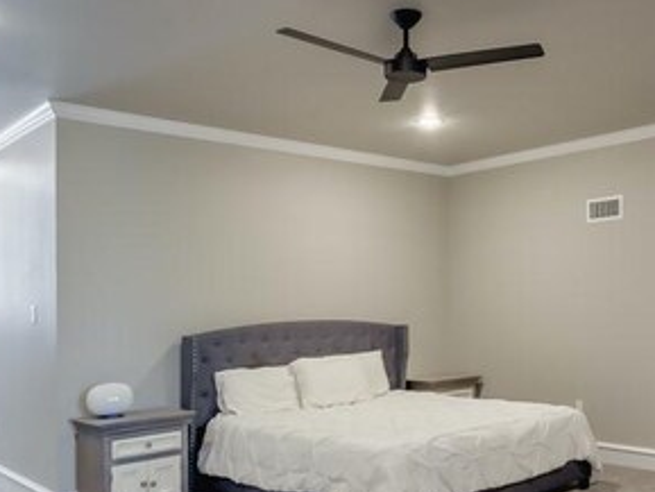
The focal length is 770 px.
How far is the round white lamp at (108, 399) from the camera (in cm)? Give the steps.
Edges: (83, 399), (133, 399)
Actual size ≈ 30.7 cm
Apparent size = 133 - 83 = 50 px
Depth = focal length · actual size / apparent size = 770 · 30.7 / 50 = 472.8 cm
